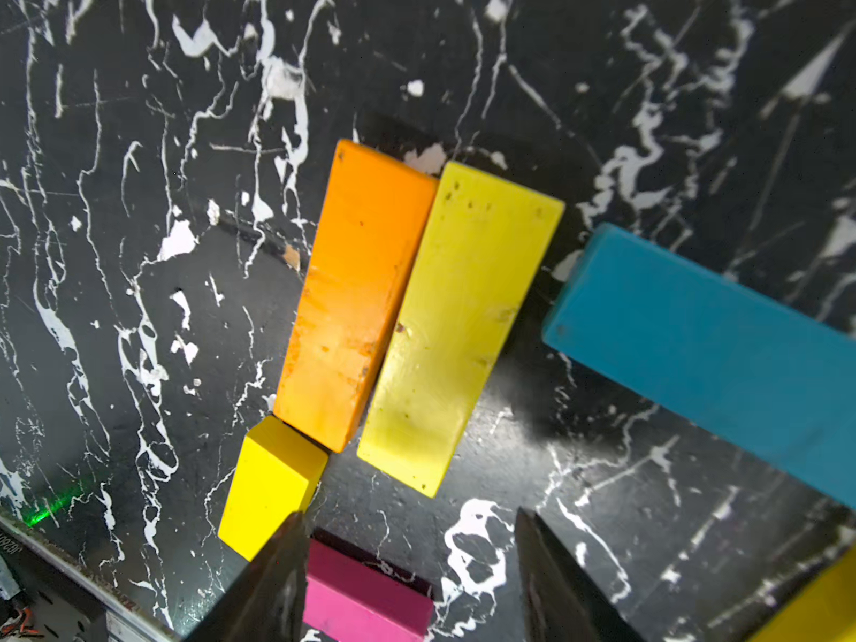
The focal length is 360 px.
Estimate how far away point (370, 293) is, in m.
0.104
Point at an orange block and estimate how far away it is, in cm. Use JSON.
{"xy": [377, 201], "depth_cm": 9.5}
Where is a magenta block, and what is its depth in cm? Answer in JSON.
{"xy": [360, 607], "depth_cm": 14.2}
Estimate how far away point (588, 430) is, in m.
0.108
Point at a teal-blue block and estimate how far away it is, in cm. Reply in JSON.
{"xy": [838, 413], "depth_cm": 7.5}
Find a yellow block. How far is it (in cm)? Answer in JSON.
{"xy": [491, 223], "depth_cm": 8.6}
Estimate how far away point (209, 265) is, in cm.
13.5
